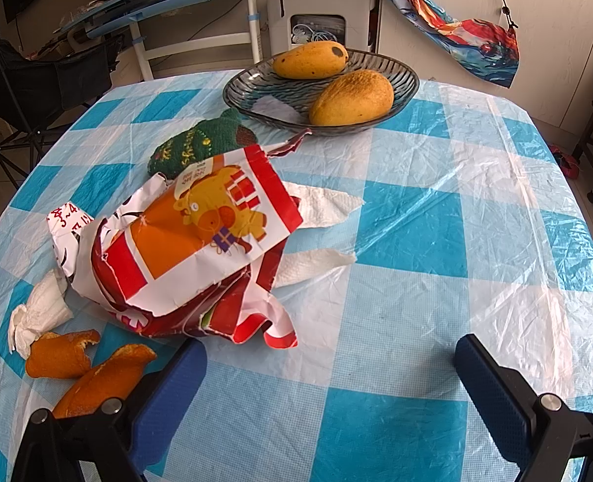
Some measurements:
The point at <545, 214> sits 5.3 inches from the camera.
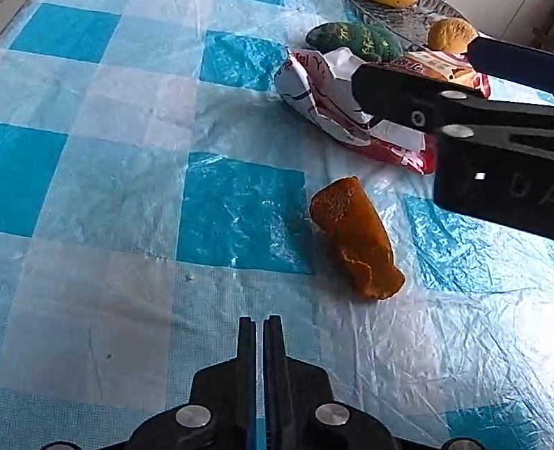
The point at <502, 370> sits 6.6 inches from the camera.
